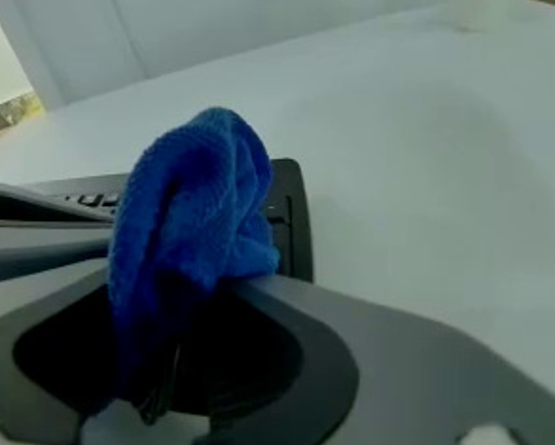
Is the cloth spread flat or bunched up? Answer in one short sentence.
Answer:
It is bunched up.
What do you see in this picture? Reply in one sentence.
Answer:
A gripper is at a crumpled blue cloth, with part of a black keyboard-like device behind it on a white surface.
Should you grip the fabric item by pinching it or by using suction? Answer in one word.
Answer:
Pinching
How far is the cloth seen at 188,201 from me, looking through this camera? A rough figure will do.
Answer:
I'd say 8cm.
